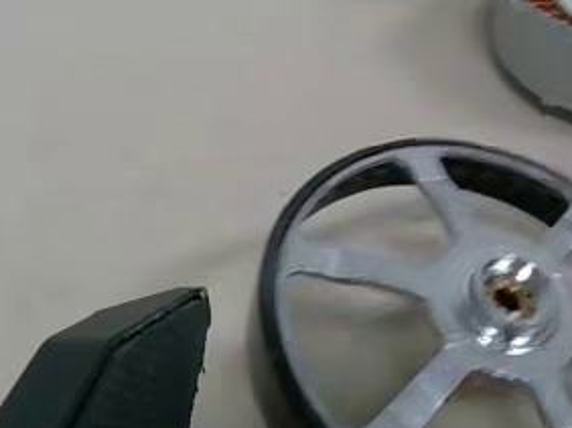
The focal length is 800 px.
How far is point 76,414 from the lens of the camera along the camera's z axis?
69 millimetres

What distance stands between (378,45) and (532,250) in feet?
0.381

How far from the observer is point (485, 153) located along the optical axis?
0.509 feet

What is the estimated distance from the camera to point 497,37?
0.736ft

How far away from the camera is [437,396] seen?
0.120 meters

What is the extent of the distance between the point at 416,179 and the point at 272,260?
34 millimetres

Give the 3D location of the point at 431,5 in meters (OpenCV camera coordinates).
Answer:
(0.047, -0.068, 0.257)

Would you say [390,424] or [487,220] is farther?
[487,220]

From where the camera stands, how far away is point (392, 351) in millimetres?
150

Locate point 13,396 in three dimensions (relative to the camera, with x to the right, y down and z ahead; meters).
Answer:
(-0.023, 0.016, 0.072)

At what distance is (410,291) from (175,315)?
5.1 cm

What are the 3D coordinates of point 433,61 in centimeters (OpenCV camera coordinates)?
(4.3, -4.5, 23.2)

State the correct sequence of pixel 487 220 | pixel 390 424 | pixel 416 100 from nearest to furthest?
pixel 390 424 < pixel 487 220 < pixel 416 100

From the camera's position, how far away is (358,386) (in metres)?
0.146

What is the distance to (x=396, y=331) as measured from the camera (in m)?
0.154

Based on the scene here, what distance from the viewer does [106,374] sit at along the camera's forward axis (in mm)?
74

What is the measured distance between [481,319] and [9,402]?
7.9 centimetres

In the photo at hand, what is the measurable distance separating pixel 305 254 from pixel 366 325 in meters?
0.028

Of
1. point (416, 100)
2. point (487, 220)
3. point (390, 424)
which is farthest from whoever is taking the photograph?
point (416, 100)

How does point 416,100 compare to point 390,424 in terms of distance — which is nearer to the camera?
point 390,424

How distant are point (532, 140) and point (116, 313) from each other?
0.458ft

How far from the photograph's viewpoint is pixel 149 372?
0.084 metres
